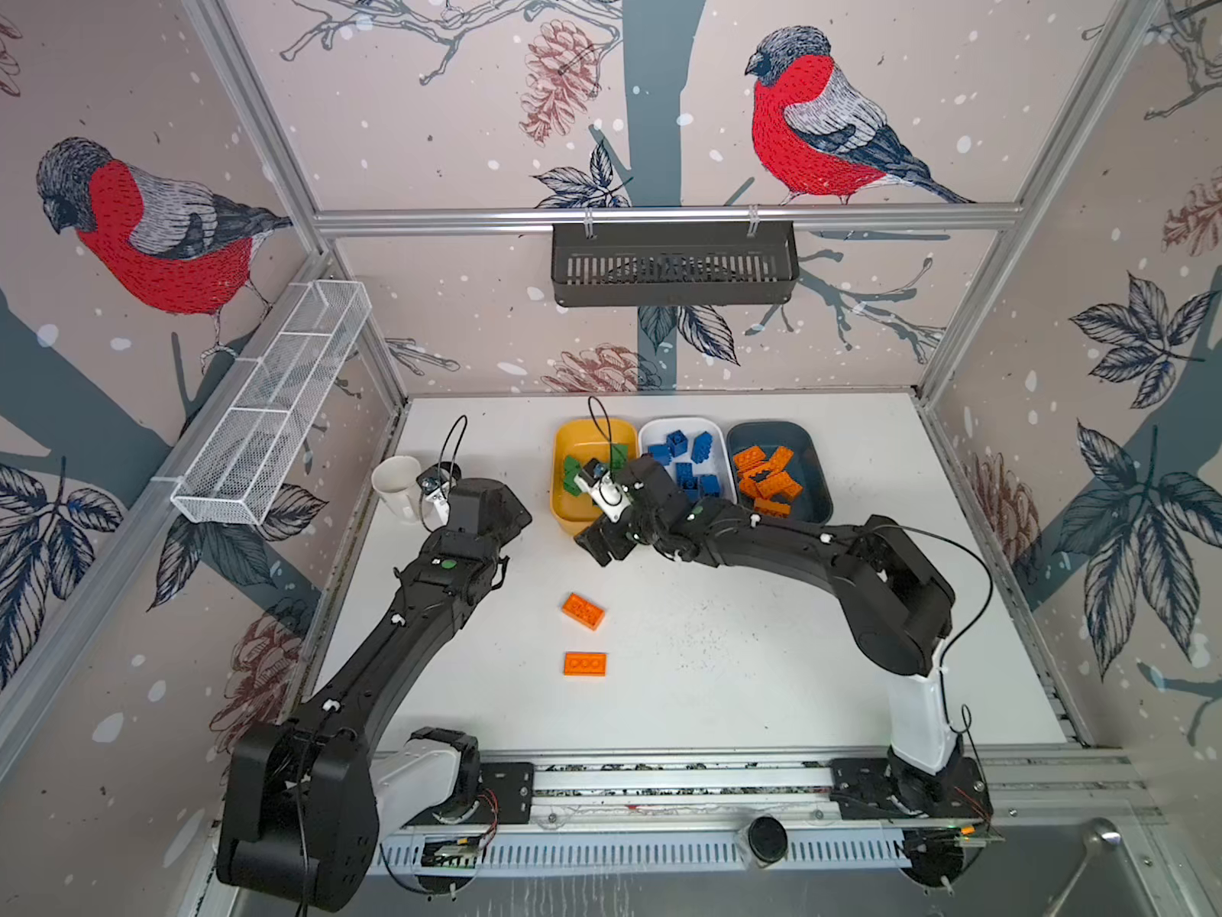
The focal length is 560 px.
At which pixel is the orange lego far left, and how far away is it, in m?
(578, 608), 0.907 m
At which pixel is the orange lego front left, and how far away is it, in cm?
(577, 662), 85.4 cm
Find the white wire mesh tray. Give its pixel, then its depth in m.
(310, 335), 0.894 m
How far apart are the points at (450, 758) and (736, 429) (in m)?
0.719
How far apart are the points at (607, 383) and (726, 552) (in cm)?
68.6
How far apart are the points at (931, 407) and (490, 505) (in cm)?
105.7
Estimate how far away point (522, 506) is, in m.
0.798
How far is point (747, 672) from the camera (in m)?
0.854
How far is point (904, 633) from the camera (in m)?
0.511
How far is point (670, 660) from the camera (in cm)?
86.9
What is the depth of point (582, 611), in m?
0.906
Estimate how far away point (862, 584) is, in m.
0.507
